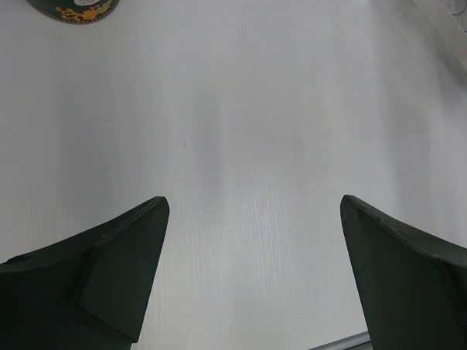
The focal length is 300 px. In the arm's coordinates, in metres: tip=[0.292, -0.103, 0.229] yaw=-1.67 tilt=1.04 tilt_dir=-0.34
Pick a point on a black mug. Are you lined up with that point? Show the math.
Black mug: pixel (76, 1)
Where the gripper would land if it went straight down: (186, 203)
Gap right in the image ≈ -0.116 m
Gap up in the image ≈ 0.186 m
Image right, in the arm's axes = (cos(yaw), sin(yaw)) = (cos(-1.67), sin(-1.67)) = (-0.099, -0.995)
Image up, in the arm's axes = (-sin(yaw), cos(yaw)) = (0.995, -0.099)
Move = gap right × image right + gap up × image up = -0.116 × (-0.099, -0.995) + 0.186 × (0.995, -0.099) = (0.197, 0.097) m
Goal = tip + move = (0.292, -0.103) + (0.197, 0.097) = (0.489, -0.006) m
Distance to move = √(0.197² + 0.097²) = 0.220 m
Lined up (within 0.02 m)? 0.220 ≥ 0.02, so no
